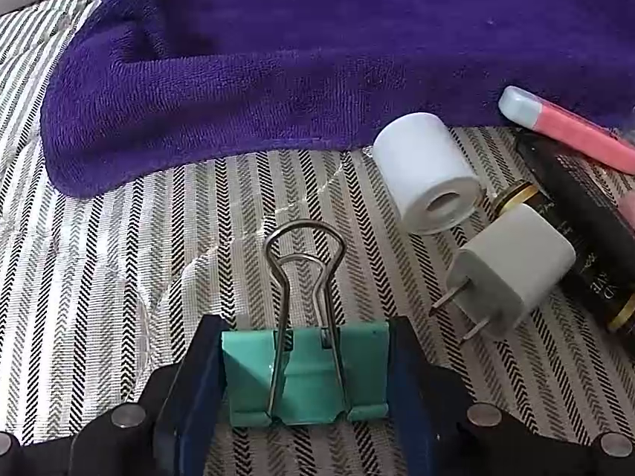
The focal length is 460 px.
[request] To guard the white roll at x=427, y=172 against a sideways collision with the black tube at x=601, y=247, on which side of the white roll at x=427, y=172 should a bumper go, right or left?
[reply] right
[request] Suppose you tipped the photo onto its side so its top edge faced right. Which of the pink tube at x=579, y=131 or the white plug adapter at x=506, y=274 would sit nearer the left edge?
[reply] the white plug adapter
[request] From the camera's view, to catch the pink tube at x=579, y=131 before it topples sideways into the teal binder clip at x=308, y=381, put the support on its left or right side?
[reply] left
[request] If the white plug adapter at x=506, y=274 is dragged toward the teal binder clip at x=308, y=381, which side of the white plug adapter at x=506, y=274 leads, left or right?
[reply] left
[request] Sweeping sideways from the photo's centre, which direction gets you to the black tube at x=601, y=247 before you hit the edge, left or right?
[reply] right
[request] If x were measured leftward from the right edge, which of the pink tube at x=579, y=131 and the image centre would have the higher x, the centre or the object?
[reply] the centre
